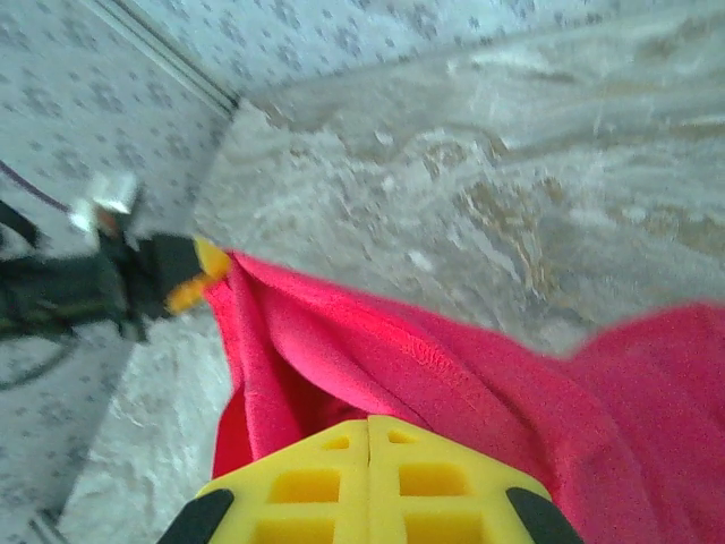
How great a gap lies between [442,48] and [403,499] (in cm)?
57.1

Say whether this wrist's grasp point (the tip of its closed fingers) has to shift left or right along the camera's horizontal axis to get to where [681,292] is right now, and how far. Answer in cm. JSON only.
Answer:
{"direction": "right", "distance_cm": 22.4}

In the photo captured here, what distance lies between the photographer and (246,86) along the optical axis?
0.768 meters

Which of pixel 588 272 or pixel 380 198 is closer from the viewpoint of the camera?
pixel 588 272

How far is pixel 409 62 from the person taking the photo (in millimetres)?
559

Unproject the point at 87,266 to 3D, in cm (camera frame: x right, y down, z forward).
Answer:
(-20.2, -0.4, 32.1)

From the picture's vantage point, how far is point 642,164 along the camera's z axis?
1.171 feet

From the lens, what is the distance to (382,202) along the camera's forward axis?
0.497 m

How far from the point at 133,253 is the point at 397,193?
10.71 inches

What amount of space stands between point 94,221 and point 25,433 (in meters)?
0.482

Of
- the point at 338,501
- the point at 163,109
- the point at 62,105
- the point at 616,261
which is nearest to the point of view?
the point at 338,501

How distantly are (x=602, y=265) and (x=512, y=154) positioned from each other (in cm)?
14.3

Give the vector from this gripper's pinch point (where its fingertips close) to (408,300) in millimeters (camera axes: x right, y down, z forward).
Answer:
(42, -8, 338)

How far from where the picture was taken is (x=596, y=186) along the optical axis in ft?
1.219

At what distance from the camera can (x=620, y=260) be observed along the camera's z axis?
1.118 ft

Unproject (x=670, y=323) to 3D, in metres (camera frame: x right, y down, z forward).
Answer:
(0.201, 0.033, 0.288)

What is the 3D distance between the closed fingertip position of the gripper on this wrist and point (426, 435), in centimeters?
1.7

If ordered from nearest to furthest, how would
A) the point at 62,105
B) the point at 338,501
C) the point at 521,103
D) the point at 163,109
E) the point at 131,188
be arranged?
the point at 338,501, the point at 131,188, the point at 521,103, the point at 62,105, the point at 163,109

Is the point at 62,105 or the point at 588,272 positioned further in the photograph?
the point at 62,105

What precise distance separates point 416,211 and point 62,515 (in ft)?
2.082

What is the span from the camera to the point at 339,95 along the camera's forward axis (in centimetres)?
61.2

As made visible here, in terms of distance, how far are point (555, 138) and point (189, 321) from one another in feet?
1.648

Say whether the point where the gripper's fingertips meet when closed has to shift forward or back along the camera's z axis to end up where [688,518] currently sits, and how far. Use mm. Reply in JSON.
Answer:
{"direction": "forward", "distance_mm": 128}

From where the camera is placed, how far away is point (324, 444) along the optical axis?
0.259ft

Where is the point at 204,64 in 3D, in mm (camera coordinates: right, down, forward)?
(-269, -351, 739)

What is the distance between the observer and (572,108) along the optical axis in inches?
16.15

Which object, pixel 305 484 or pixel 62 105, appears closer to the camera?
pixel 305 484
